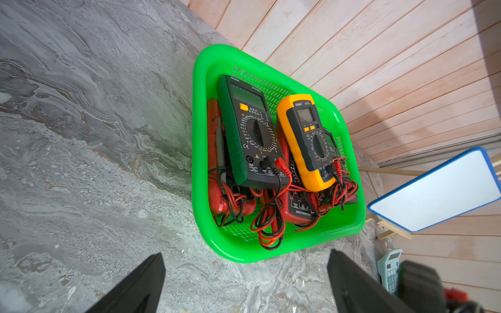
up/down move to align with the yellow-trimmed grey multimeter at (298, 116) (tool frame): Up 3 centimeters.
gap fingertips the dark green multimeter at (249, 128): 16 centimeters.
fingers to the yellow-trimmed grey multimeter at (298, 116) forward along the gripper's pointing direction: 19 centimeters.
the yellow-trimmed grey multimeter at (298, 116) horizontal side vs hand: Right.
